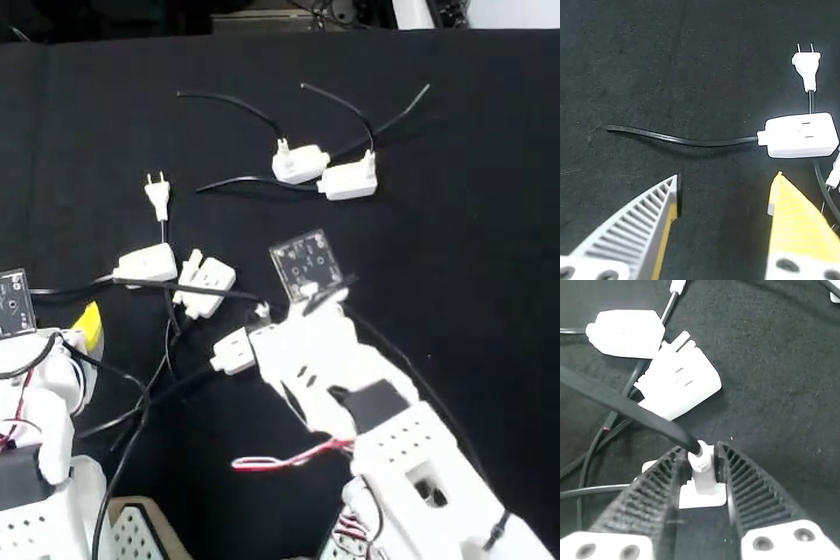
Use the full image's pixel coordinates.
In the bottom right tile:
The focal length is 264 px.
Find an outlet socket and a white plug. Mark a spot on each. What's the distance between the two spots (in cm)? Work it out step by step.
Outlet socket: pixel (678, 376), depth ~ 17.3 cm
White plug: pixel (703, 481), depth ~ 12.8 cm
Difference in the image plane ~ 6.0 cm
Depth difference = 17.3 - 12.8 = 4.5 cm
Total distance = sqrt(difference in the image plane**2 + depth difference**2) = sqrt(6.0**2 + 4.5**2) = 7.5 cm
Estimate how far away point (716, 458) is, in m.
0.12
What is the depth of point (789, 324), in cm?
20.0
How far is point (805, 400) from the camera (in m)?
0.18
